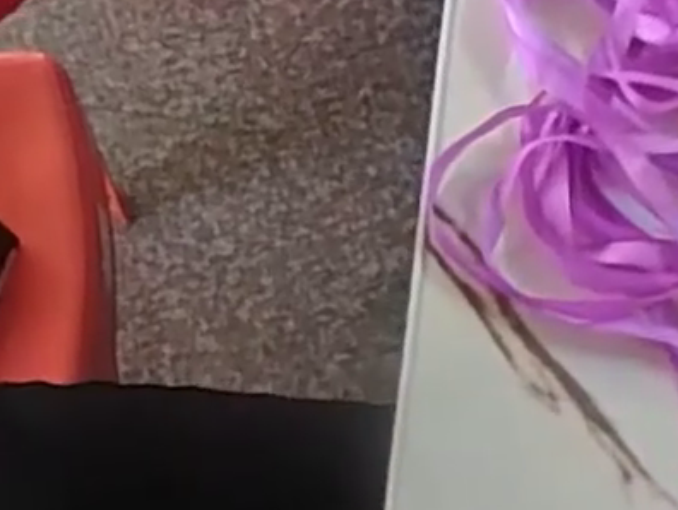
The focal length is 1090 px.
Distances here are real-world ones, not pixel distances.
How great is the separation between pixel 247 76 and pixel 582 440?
0.97 m

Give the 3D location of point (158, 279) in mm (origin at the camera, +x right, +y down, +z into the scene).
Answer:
(-202, 28, 1213)

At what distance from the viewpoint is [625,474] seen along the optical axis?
0.42 meters

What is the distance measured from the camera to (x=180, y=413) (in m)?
0.59

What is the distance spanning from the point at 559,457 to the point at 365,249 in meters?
0.82

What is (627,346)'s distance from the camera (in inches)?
16.84

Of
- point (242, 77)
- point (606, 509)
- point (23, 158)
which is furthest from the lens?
point (242, 77)

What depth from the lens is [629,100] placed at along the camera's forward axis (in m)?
0.46

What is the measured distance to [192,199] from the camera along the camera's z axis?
4.118ft

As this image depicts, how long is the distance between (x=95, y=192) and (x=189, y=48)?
1.529 ft

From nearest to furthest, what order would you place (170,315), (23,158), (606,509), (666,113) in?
(606,509)
(666,113)
(23,158)
(170,315)

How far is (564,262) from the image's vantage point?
44.0cm

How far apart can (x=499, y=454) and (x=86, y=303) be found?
1.757 ft

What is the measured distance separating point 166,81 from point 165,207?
16.6cm

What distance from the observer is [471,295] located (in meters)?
0.44

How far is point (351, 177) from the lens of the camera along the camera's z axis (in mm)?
1271

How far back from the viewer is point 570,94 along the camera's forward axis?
1.511ft

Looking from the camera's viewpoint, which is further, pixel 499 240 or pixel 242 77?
pixel 242 77

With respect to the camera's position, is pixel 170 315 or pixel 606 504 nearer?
pixel 606 504

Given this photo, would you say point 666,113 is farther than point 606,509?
Yes

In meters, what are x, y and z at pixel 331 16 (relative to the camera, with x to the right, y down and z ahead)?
(-0.010, -0.290, 1.359)

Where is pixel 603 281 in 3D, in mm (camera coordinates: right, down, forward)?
(104, 11, 434)

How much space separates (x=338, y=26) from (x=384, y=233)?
0.925 ft
